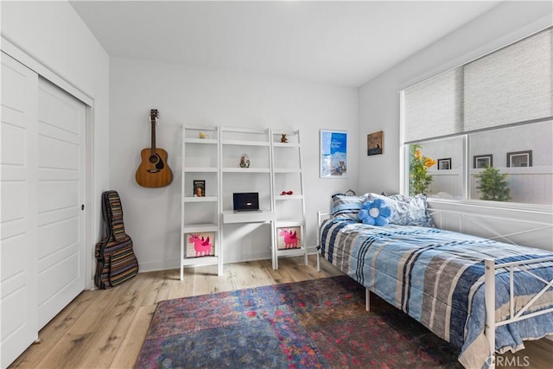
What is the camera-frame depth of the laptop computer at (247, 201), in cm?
301.8
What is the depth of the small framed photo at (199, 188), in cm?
298.4
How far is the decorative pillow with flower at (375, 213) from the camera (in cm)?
257.6
